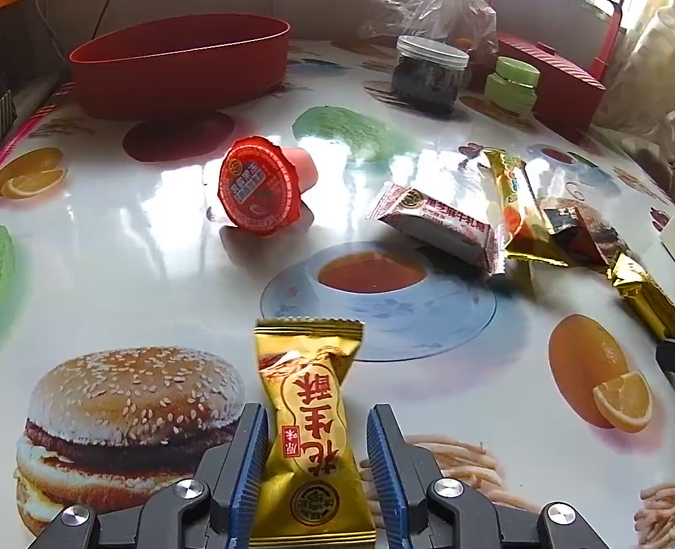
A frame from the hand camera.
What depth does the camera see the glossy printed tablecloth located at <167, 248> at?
17.2 centimeters
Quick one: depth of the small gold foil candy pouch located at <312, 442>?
10.2 centimeters
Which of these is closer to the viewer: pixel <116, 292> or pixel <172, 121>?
pixel <116, 292>
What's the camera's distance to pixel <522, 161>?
25.3 centimeters
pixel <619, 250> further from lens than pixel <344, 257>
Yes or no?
yes
